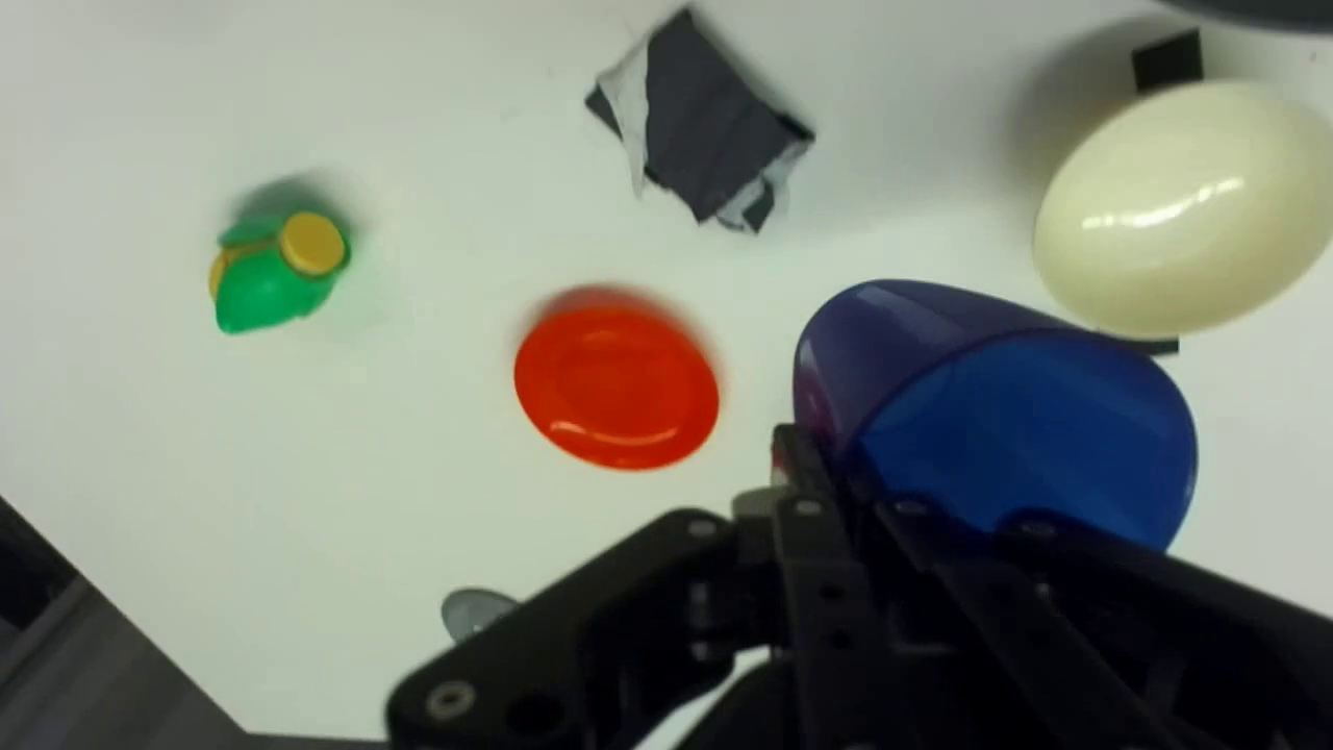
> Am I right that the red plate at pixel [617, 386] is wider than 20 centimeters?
no
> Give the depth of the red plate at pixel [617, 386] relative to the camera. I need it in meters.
The depth is 0.352 meters.
